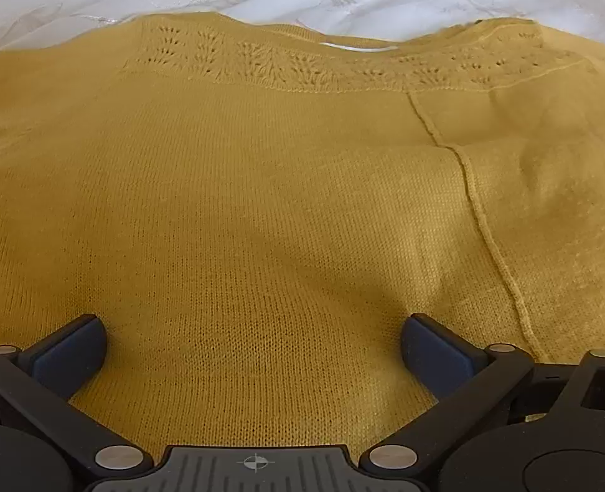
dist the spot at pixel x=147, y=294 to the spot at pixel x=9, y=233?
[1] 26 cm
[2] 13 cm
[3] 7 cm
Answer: [3]
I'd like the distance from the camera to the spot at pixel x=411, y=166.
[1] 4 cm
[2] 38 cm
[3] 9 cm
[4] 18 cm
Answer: [4]
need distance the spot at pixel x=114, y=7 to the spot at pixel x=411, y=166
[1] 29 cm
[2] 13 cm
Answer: [1]
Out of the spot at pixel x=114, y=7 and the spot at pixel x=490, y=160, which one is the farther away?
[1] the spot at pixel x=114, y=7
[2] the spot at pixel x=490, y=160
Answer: [1]
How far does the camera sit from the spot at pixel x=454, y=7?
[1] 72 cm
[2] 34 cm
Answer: [2]
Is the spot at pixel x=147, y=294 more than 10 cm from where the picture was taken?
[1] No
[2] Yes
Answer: [2]
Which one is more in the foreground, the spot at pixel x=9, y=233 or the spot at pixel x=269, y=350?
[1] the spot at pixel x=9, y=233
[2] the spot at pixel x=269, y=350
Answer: [2]
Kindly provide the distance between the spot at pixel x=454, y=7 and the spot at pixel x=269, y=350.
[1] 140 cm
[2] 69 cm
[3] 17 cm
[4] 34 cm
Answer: [4]
